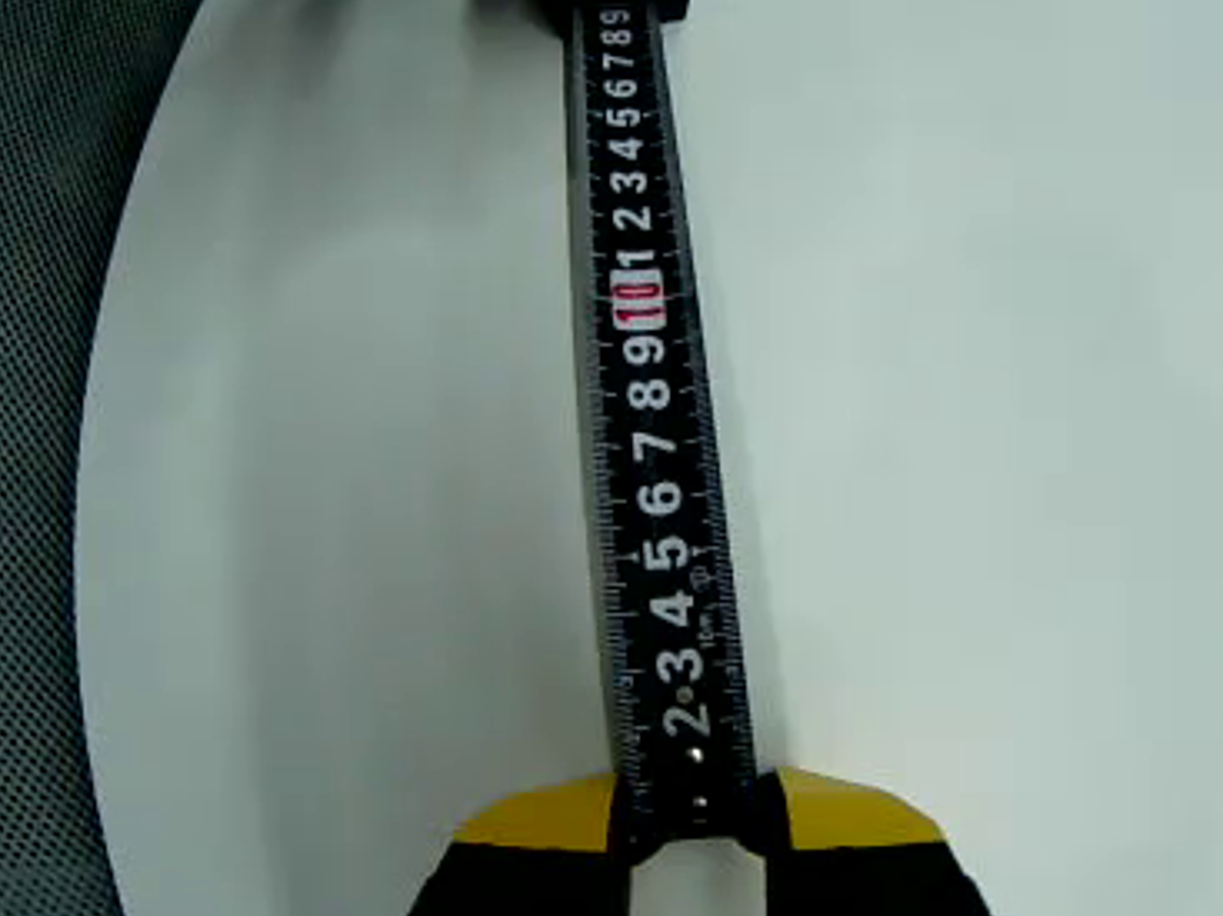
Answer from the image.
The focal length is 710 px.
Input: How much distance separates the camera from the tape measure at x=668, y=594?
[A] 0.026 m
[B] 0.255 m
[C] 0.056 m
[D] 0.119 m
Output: D
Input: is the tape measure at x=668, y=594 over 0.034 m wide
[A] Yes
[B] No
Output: B
